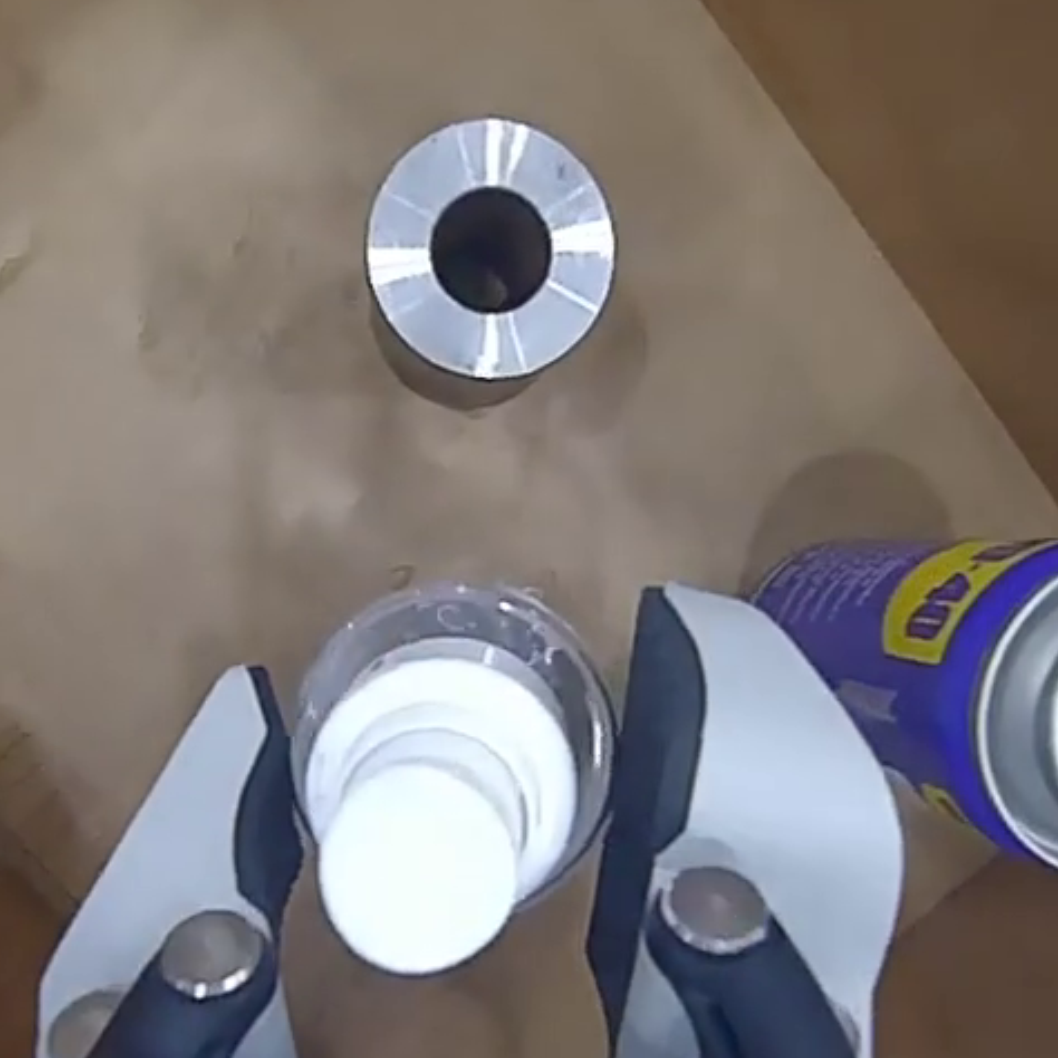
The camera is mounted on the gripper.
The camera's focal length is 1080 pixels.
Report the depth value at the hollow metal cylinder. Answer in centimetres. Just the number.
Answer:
17.2
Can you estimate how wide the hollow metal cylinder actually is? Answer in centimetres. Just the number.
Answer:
4.0
